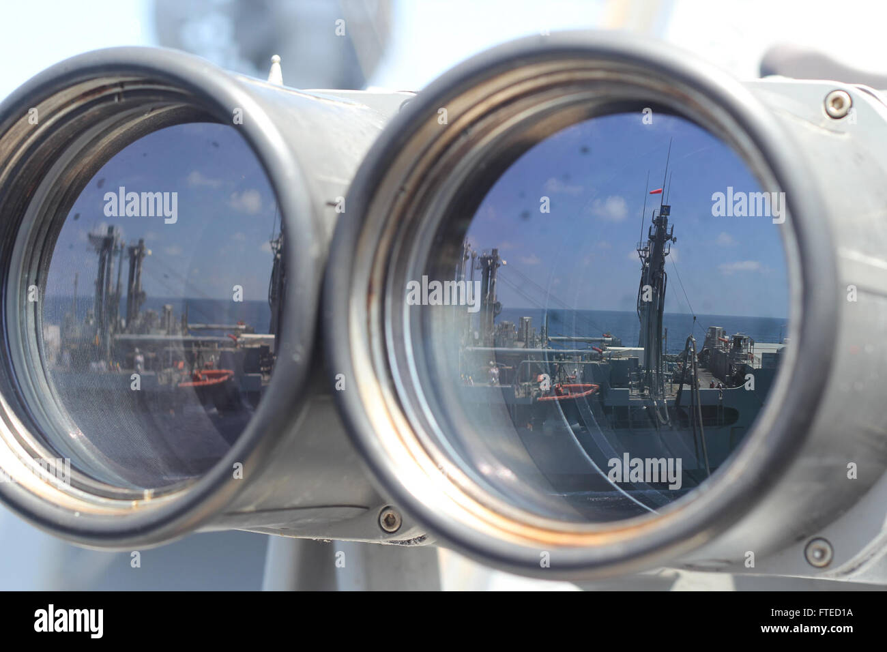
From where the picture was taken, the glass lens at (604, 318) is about 408 mm away.
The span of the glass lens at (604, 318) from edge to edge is 120 mm.
